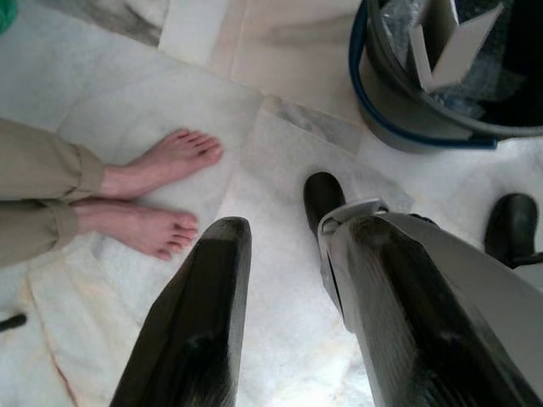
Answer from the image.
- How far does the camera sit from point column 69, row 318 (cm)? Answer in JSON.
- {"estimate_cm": 70}
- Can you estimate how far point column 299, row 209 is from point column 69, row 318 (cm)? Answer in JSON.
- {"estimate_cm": 52}
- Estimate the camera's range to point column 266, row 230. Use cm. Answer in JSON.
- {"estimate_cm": 65}
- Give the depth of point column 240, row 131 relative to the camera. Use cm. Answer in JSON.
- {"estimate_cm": 66}
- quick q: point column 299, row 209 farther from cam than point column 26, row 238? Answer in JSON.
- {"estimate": true}
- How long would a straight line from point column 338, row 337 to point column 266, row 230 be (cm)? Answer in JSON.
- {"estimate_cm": 23}
